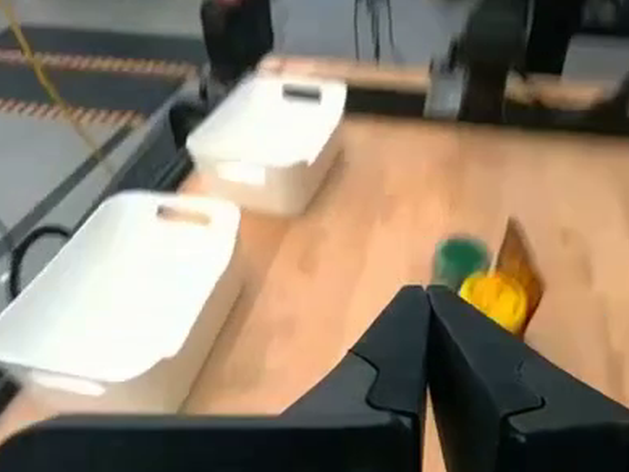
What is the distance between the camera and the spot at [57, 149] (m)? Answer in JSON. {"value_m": 2.387}
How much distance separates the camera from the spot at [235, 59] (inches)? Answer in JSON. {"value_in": 106.2}
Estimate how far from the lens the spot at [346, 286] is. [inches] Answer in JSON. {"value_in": 20.7}
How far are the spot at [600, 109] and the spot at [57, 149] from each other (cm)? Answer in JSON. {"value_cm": 228.0}
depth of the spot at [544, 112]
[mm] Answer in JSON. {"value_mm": 712}
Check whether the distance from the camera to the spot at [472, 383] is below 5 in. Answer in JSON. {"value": true}
